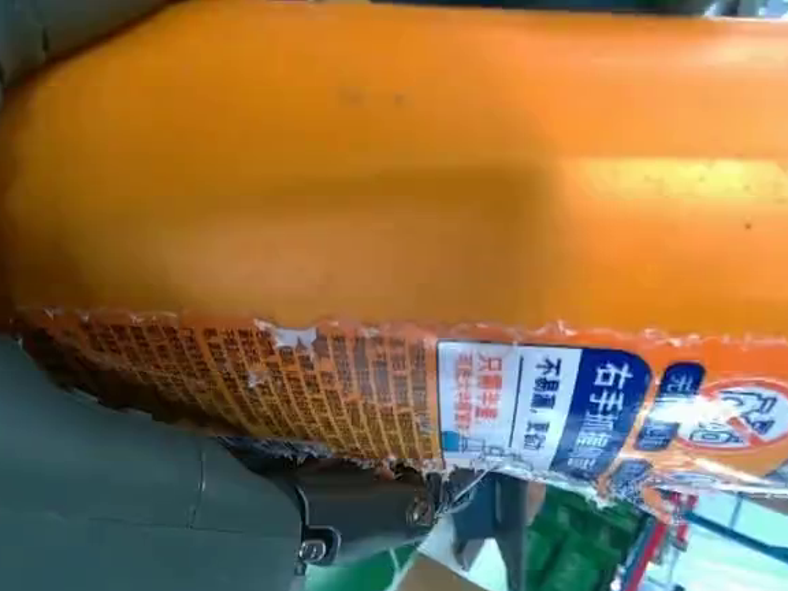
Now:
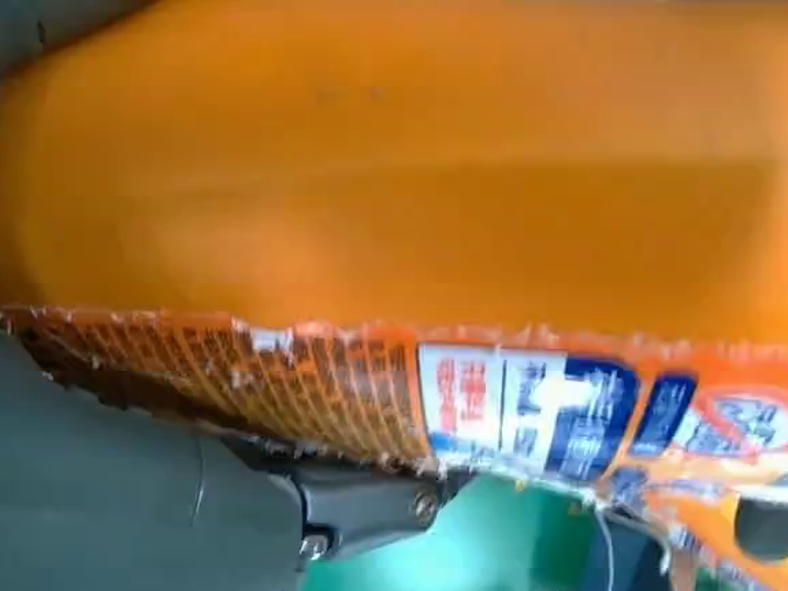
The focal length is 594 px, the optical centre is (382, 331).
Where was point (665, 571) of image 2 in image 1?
hidden
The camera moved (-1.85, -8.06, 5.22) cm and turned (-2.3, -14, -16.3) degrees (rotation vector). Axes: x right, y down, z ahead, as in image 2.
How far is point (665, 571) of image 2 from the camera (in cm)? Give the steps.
Same point in image 1: hidden, so can't triangulate
Depth by eye: about 64.5 cm
